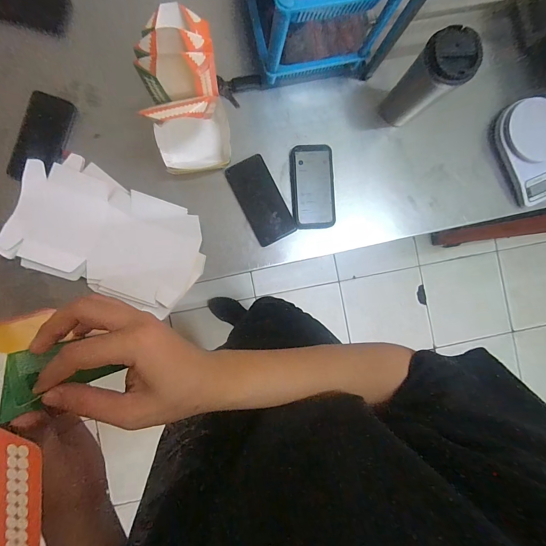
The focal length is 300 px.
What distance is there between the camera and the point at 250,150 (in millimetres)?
591

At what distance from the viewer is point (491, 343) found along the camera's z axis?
1.58 metres

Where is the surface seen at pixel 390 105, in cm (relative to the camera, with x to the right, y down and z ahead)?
(22.1, -32.1, 59.1)

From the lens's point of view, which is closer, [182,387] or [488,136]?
[182,387]

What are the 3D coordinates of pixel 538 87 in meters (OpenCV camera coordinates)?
(0.511, -0.362, 0.624)

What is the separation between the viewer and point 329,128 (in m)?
0.61

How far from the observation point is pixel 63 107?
51.7 cm

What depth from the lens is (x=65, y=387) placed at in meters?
0.21

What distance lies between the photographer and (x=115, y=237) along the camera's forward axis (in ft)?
1.73

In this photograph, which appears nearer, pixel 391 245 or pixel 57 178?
pixel 57 178

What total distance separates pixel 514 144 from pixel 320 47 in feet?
1.34

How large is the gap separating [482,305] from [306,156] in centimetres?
142.8

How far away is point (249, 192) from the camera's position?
0.58 meters

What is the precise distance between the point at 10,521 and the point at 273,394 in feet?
0.68

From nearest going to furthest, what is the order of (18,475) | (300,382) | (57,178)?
(18,475) < (300,382) < (57,178)

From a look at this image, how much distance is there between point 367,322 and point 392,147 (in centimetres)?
97.9

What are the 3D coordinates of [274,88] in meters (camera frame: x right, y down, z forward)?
(0.001, -0.348, 0.565)

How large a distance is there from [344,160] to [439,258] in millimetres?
1055

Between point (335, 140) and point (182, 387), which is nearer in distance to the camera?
point (182, 387)

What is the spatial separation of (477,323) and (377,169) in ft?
4.41

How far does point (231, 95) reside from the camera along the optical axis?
0.56 metres

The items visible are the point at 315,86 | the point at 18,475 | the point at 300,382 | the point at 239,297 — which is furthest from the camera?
the point at 239,297

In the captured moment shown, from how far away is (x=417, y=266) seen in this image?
1.46 metres
